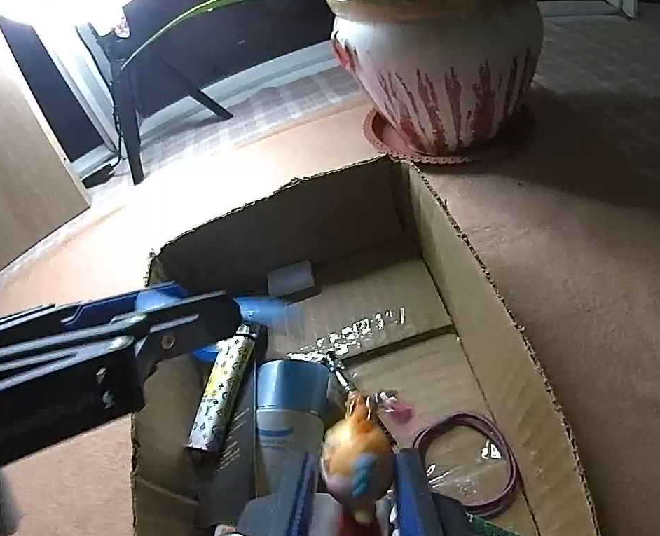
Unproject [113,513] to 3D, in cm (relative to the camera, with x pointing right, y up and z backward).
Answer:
(-14.2, -14.7, -21.7)

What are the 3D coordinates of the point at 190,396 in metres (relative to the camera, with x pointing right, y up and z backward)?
(-0.083, -0.073, -0.237)

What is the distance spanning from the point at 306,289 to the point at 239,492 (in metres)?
0.14

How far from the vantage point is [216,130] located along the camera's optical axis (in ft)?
1.75

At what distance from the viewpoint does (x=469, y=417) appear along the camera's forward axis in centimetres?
19.6

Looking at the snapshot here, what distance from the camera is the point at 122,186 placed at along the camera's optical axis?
51.6 cm

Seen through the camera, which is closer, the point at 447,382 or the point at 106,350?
the point at 106,350

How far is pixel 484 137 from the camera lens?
0.32m

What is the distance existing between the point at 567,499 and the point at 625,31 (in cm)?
76.1

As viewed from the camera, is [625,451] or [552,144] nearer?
[625,451]

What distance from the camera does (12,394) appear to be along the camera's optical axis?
0.07 metres

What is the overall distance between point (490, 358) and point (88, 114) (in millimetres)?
617

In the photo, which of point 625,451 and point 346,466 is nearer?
point 346,466

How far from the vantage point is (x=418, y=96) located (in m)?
0.29

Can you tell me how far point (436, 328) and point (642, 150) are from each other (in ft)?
0.91

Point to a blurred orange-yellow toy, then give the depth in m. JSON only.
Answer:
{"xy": [356, 454], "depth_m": 0.103}

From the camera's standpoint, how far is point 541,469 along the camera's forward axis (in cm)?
14.4

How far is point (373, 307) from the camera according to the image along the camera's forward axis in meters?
0.26
